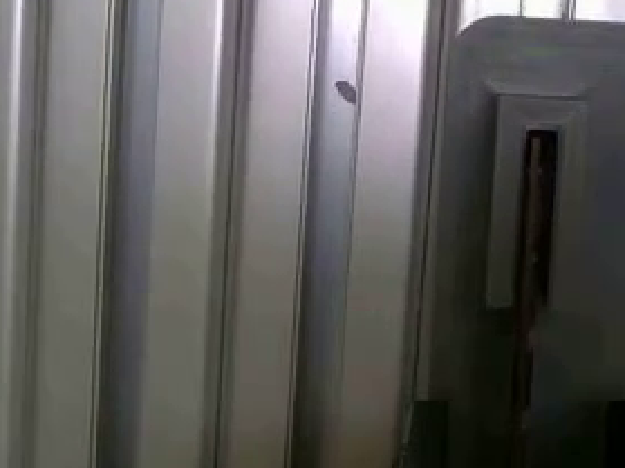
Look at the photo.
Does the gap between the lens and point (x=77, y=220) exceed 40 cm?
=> No.
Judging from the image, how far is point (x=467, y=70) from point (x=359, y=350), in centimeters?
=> 6.0 cm.
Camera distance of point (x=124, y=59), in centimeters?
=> 18.0 cm.
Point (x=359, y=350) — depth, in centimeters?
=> 18.1 cm.
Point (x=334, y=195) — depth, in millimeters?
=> 178 mm.
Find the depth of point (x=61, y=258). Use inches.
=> 7.4 in.
